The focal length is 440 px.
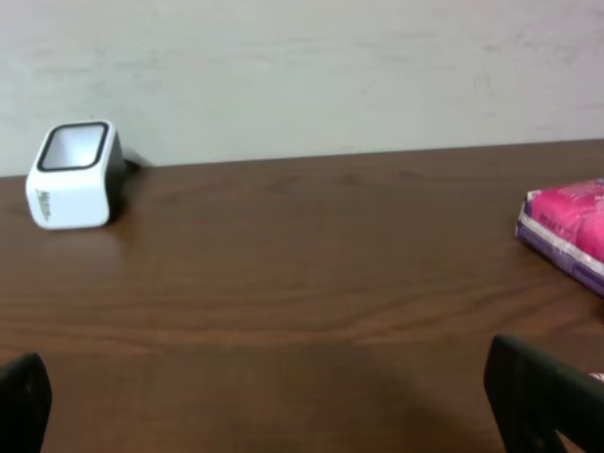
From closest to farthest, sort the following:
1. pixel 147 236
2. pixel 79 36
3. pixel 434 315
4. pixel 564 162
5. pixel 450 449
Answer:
pixel 450 449
pixel 434 315
pixel 147 236
pixel 79 36
pixel 564 162

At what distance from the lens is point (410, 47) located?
21.41 inches

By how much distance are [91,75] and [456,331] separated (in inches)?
19.76

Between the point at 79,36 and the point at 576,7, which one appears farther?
the point at 576,7

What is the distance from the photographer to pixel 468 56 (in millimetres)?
557

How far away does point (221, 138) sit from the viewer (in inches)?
22.98

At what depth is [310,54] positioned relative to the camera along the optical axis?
53.6 centimetres

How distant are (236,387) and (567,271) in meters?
0.291

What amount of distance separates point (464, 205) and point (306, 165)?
20.6 centimetres

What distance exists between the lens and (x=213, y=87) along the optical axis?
0.547 meters

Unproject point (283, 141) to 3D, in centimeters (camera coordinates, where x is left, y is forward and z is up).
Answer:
(2.7, 59.4, 11.6)

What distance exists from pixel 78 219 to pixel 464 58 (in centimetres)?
49.9

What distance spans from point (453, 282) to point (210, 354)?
21.1 cm

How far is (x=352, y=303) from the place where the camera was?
36.2 cm

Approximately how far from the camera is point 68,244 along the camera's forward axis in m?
0.441

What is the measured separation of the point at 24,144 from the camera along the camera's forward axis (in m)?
0.562

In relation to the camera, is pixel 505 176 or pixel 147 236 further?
pixel 505 176

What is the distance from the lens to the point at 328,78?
55.4 cm

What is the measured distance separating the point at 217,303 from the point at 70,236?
212 mm

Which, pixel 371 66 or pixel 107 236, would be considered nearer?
pixel 107 236

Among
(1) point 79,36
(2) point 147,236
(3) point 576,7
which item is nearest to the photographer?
(2) point 147,236

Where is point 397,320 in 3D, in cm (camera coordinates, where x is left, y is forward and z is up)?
(-7.2, 34.4, -7.3)

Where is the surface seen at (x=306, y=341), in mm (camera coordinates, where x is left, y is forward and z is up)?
(-2, 327, -86)
